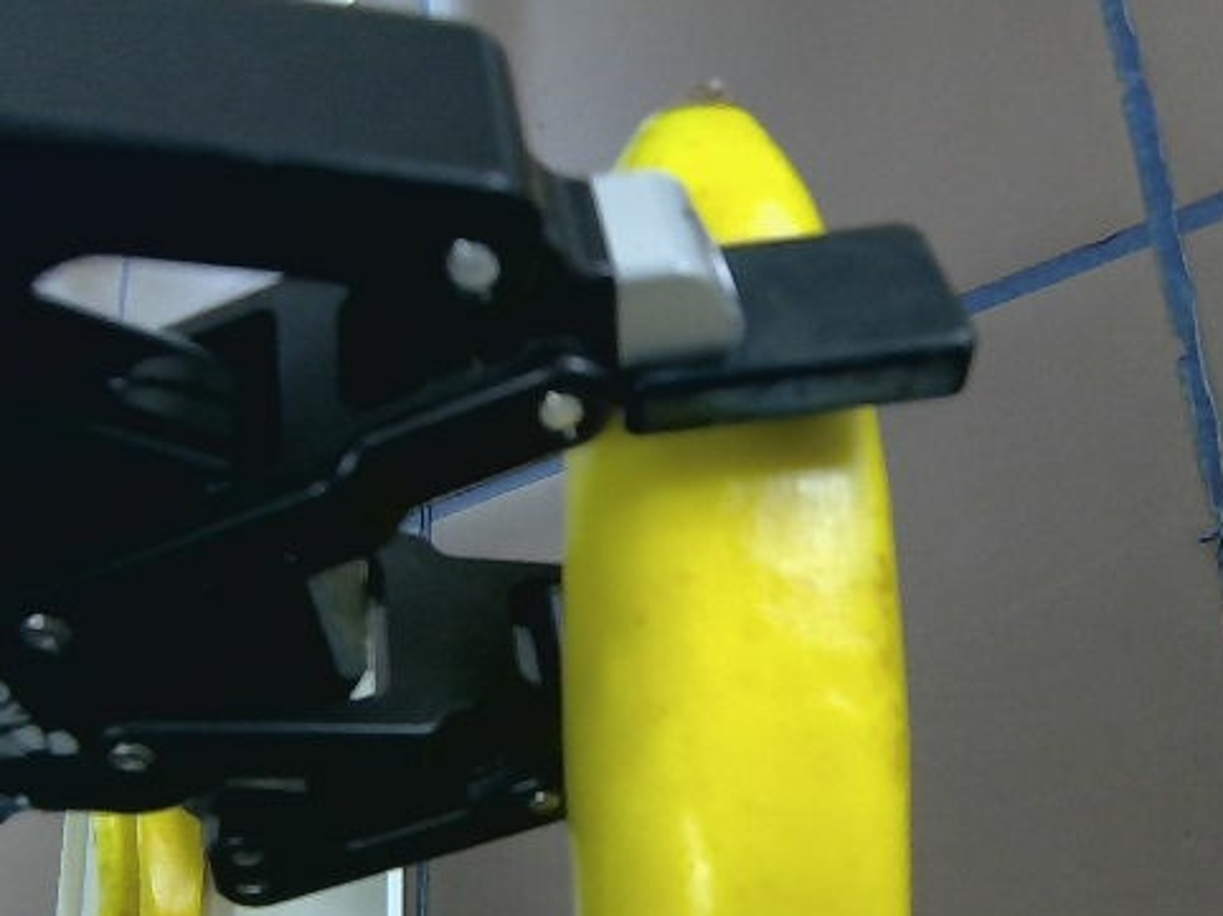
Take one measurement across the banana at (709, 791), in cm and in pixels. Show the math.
Actual size ≈ 3.6 cm
Edges: (570, 794), (907, 789)
Size in pixels = √((907 - 570)² + (794 - 789)²) = 337 px
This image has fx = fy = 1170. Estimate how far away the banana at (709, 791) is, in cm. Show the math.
Depth = focal length × actual size / size in pixels = 1170 × 3.6 / 337 = 12.5 cm
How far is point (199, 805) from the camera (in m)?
0.167
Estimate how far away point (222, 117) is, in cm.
9.6
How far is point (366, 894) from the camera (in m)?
0.623
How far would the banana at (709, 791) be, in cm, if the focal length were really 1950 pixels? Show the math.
Depth = focal length × actual size / size in pixels = 1950 × 3.6 / 337 = 20.8 cm
